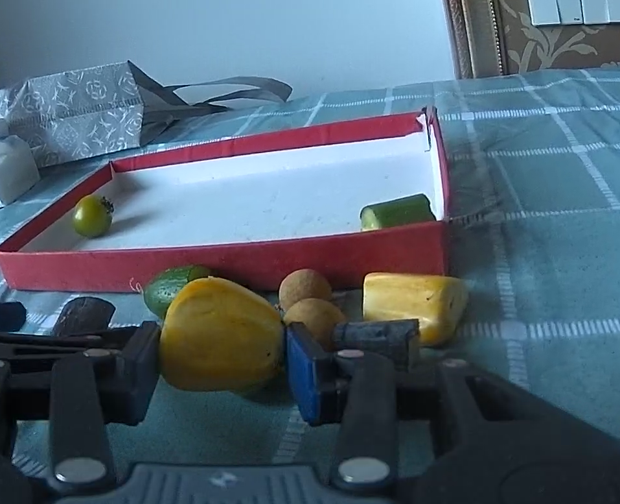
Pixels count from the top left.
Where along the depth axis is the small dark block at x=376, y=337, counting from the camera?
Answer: 0.176m.
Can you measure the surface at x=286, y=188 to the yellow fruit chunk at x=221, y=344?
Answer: 0.273m.
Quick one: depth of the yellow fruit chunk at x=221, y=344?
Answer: 0.124m.
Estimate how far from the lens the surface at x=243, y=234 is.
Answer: 0.335m.
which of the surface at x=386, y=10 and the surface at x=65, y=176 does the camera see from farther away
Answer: The surface at x=386, y=10.
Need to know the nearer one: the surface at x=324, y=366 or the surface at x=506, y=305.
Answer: The surface at x=324, y=366.
